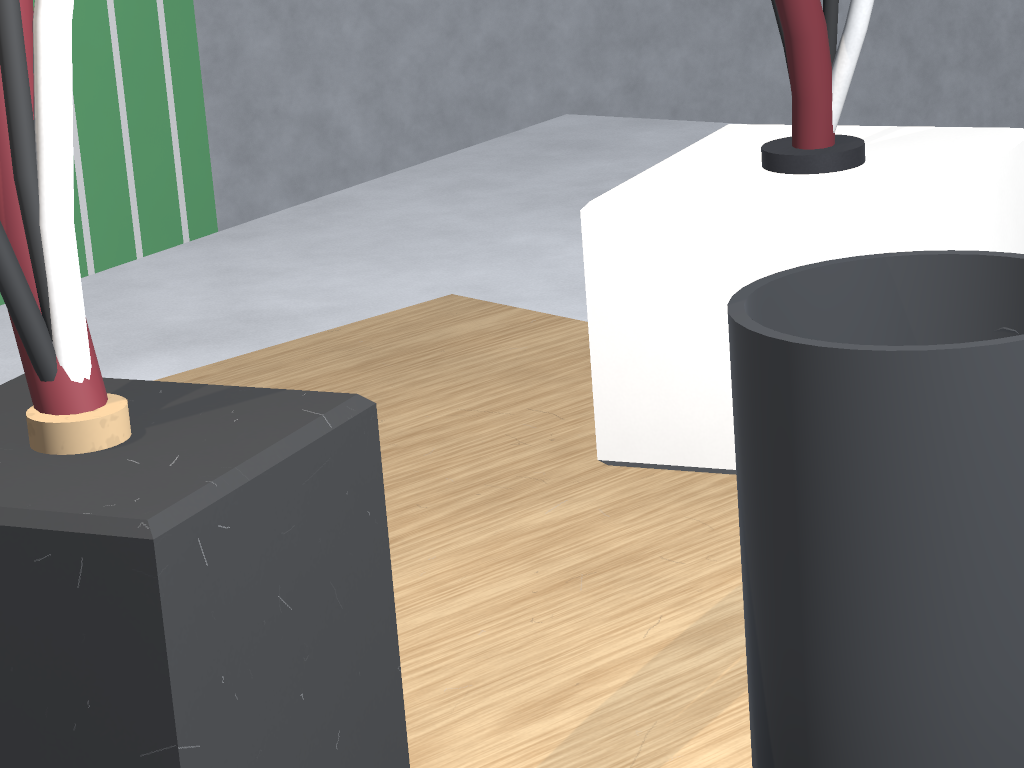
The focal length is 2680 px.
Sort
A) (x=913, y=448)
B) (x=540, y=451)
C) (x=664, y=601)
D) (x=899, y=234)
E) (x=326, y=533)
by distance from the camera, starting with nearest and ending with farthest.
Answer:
(x=326, y=533) < (x=913, y=448) < (x=664, y=601) < (x=899, y=234) < (x=540, y=451)

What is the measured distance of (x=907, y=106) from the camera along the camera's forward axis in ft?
15.23

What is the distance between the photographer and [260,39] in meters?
4.01

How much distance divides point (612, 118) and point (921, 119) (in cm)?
356.9

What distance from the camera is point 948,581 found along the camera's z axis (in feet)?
1.49

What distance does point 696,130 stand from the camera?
3.716ft

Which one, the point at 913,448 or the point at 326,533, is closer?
the point at 326,533

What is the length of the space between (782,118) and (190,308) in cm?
368.2

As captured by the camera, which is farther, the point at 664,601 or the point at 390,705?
the point at 664,601

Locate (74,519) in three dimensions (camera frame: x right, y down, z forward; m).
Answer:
(-0.061, 0.019, 0.371)

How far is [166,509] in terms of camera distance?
0.37 m

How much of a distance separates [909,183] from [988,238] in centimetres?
3.6

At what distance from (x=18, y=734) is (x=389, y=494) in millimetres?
305

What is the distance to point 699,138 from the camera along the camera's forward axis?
43.92 inches

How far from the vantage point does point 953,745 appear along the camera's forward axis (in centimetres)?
46.2

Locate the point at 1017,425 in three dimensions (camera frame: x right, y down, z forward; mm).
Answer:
(84, 7, 447)

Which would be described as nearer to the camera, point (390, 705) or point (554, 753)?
point (390, 705)

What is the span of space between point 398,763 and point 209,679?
0.204ft

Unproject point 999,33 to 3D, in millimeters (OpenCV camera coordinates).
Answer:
(857, -616, 4709)

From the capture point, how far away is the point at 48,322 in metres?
0.40

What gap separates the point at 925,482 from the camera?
0.45m

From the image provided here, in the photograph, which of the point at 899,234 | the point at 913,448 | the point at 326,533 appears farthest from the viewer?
the point at 899,234

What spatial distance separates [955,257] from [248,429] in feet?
0.53
